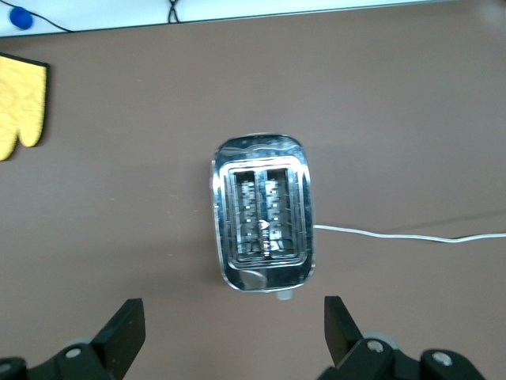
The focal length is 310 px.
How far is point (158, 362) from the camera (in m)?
0.657
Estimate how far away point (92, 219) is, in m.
0.654
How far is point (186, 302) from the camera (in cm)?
65.6
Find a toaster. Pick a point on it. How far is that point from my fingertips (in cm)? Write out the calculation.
Where the fingertips would meet: pixel (234, 302), depth: about 16.4 cm
Toaster: pixel (263, 212), depth: about 48.3 cm
Forward = object depth - fingertip depth = 48.3 - 16.4 = 31.9 cm
Right of the fingertips: about 2.5 cm
Down from the fingertips: about -2.6 cm
Straight-line distance = sqrt(forward^2 + right^2 + down^2) = sqrt(31.9^2 + 2.5^2 + (-2.6)^2) = 32.1 cm
